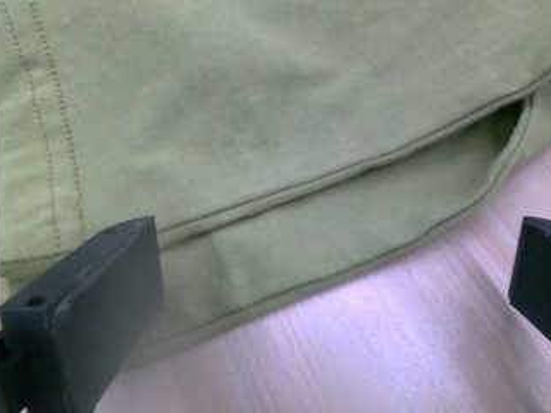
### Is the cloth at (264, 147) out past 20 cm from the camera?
nope

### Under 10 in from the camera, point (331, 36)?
yep

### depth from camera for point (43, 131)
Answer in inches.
5 in

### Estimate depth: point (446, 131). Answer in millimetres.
117 mm

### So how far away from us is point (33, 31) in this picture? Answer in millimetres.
118 mm

